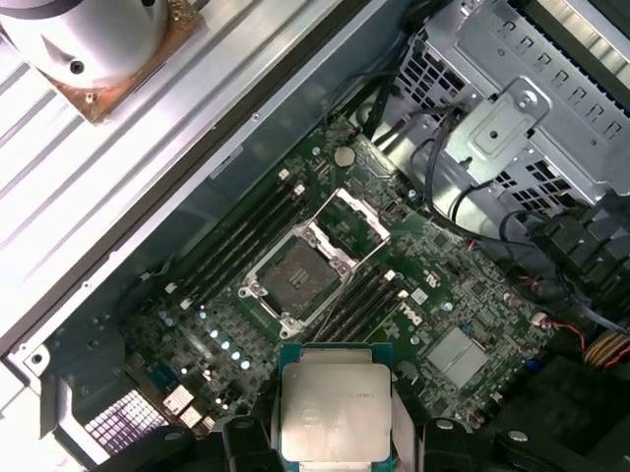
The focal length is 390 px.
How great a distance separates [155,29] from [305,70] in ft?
0.773

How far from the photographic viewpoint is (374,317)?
1.218 ft

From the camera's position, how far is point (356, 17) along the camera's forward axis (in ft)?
0.757

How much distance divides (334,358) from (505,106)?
249 mm

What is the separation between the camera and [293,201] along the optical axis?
37.3 centimetres

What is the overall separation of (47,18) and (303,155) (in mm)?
232

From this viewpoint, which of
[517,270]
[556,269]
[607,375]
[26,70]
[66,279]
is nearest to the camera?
[66,279]

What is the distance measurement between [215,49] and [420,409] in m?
0.399

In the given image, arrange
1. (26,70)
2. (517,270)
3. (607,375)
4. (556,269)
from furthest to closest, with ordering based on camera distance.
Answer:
(26,70) → (517,270) → (556,269) → (607,375)

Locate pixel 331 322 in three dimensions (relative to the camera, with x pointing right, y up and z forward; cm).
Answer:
(1.7, -7.8, 37.1)

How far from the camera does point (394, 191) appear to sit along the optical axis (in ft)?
1.245

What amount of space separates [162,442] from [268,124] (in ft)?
0.623

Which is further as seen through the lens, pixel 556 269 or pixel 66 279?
pixel 556 269

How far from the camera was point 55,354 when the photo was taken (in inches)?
9.38

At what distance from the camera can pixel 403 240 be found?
377mm

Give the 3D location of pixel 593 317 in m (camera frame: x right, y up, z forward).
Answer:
(0.210, -0.058, 0.290)

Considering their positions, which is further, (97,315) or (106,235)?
(97,315)

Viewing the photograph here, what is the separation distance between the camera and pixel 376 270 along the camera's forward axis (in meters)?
0.365

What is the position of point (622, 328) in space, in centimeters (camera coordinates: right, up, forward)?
(22.7, -6.5, 28.4)

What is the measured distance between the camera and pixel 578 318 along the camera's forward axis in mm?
356

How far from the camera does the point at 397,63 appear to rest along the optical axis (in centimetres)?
37.3

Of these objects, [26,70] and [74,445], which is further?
[26,70]

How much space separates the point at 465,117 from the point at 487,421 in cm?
27.8
